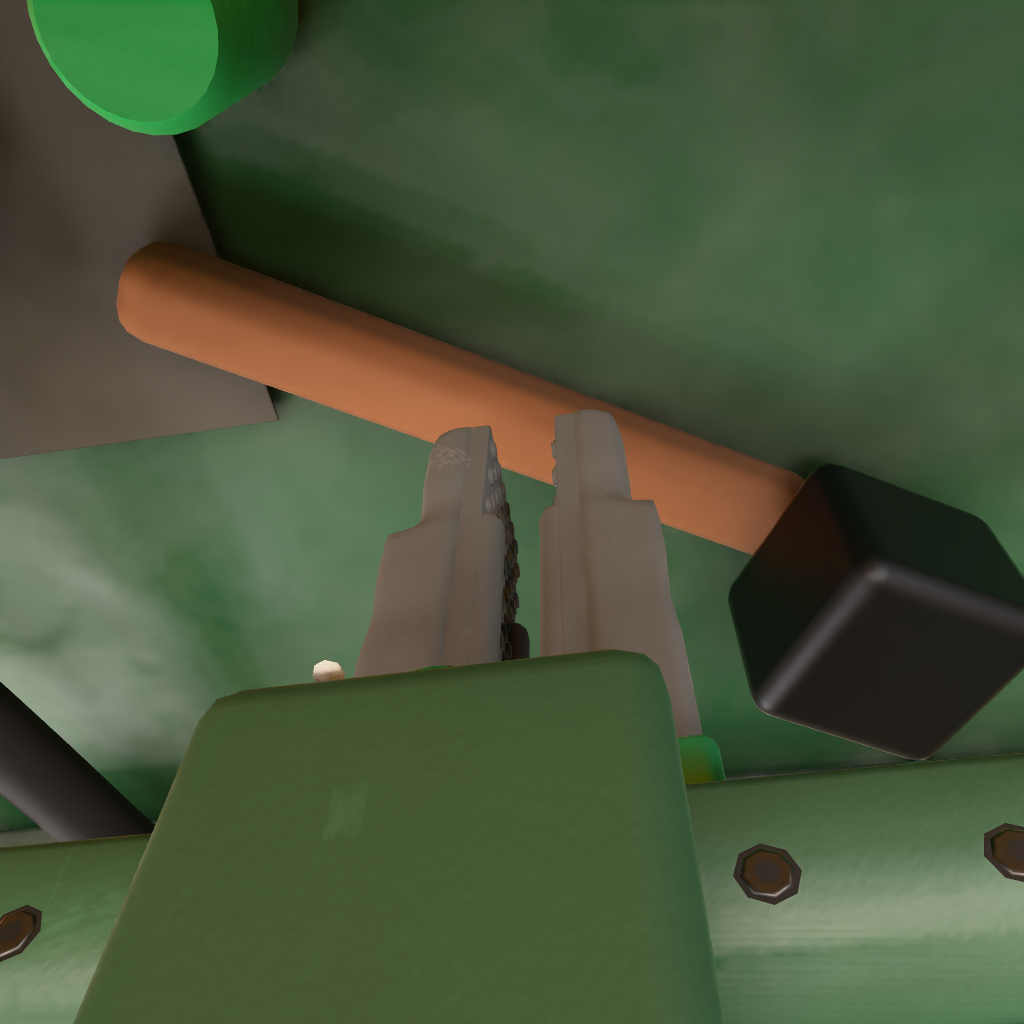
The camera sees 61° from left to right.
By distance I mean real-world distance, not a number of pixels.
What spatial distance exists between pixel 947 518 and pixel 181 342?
0.597 ft

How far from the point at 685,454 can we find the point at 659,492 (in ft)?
0.037

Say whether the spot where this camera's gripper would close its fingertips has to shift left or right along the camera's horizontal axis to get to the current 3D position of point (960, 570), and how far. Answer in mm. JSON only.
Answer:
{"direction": "right", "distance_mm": 91}

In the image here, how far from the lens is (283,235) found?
20.4cm

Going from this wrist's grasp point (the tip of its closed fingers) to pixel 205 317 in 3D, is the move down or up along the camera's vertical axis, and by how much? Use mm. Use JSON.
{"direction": "up", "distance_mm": 38}

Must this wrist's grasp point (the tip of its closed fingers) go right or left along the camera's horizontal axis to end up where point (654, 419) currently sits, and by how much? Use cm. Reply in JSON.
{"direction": "right", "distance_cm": 3.3}

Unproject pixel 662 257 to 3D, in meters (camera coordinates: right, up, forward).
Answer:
(0.035, 0.059, 0.203)

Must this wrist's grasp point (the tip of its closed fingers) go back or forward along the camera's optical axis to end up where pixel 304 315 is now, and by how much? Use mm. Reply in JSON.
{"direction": "forward", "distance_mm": 39}

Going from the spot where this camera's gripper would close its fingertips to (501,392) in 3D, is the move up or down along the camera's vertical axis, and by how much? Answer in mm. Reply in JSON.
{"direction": "up", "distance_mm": 23}

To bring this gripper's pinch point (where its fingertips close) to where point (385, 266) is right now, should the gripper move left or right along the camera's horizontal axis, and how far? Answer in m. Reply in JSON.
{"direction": "left", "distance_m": 0.034}

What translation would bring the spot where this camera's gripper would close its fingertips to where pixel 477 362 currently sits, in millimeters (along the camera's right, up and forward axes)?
(-12, 31, 51)

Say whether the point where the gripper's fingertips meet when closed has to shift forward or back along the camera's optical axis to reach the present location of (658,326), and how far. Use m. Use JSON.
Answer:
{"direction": "forward", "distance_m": 0.055}

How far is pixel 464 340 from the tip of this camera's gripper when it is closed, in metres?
0.072

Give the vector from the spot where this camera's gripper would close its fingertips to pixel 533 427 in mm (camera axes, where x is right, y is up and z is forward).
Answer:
(1, 15, 48)

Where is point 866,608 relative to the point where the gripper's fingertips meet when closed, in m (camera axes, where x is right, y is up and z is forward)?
(0.069, -0.025, 0.022)

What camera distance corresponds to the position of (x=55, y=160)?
0.193 meters

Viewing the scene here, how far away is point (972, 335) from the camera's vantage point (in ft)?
0.693

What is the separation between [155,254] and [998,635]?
0.199 meters

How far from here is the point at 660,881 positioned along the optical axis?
0.042 m

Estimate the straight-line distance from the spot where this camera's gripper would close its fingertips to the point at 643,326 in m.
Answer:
0.074
